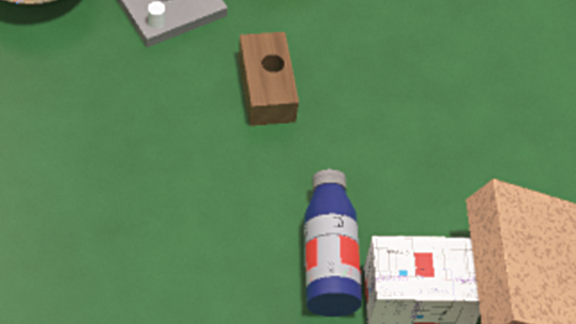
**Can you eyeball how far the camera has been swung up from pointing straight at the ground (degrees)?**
33°

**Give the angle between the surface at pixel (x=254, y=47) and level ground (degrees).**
1°

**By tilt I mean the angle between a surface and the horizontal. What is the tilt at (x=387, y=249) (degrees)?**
0°

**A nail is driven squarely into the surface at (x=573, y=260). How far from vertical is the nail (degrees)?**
25°

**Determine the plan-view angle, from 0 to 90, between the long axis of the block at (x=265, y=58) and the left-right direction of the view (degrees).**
81°

